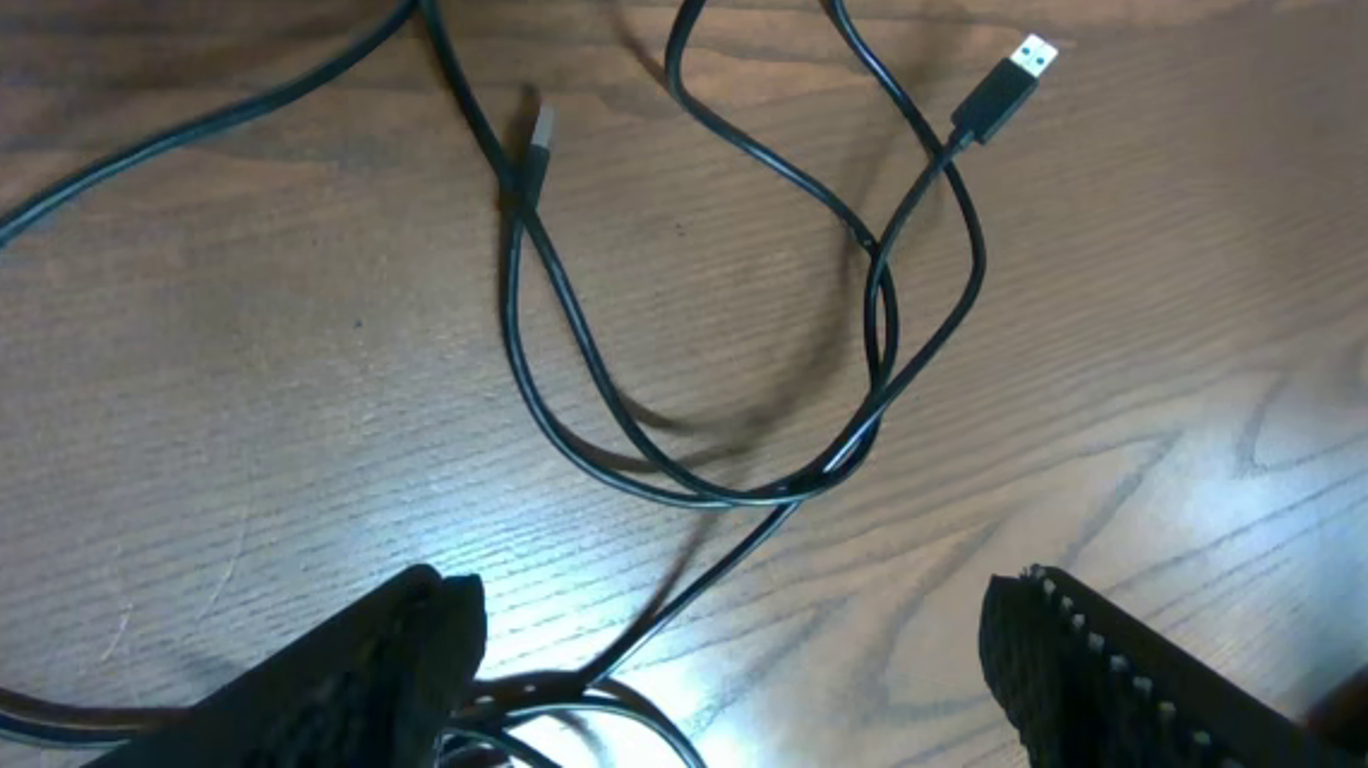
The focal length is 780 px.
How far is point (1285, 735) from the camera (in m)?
0.060
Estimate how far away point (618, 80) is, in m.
0.245
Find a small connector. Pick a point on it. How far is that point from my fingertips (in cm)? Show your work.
Where the fingertips would meet: at (729, 613), depth ≈ 9.5 cm
Small connector: at (1006, 87), depth ≈ 26.2 cm
Forward = object depth − fingertip depth = 26.2 − 9.5 = 16.7 cm
Right of the fingertips ≈ 9.2 cm
Down from the fingertips ≈ -11.8 cm
Straight-line distance = √(forward² + right² + down²) = √(16.7² + 9.2² + (-11.8)²) = 22.4 cm
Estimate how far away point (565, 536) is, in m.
0.243
